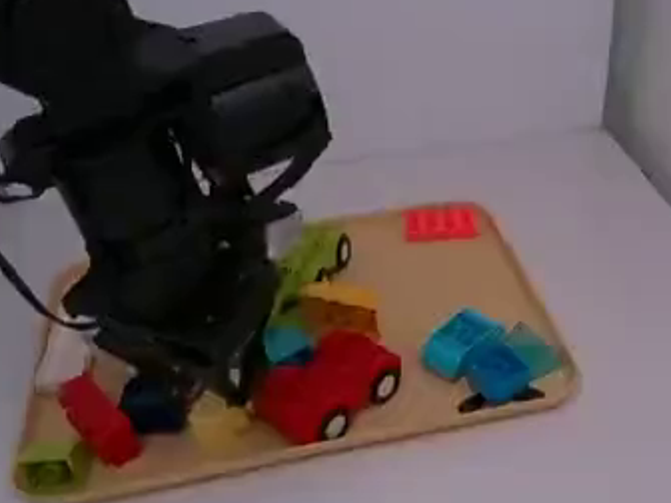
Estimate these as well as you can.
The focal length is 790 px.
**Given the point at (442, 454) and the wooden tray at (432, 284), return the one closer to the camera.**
point at (442, 454)

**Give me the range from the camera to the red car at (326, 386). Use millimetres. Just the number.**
523

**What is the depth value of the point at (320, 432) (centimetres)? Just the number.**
50.7

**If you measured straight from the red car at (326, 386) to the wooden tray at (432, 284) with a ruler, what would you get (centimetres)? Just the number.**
16.3

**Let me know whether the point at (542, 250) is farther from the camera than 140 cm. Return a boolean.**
false

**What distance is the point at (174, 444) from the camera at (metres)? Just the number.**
0.533

